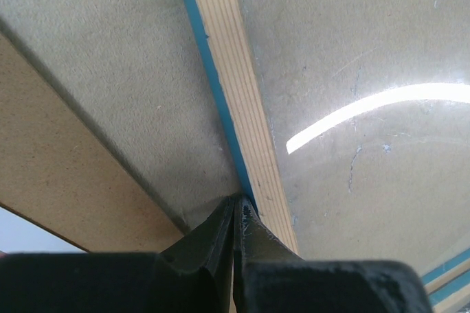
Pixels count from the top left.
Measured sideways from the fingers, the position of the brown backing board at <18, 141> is 3.0 in left.
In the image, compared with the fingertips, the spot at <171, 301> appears lower.
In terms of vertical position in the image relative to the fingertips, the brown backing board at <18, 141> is further up.
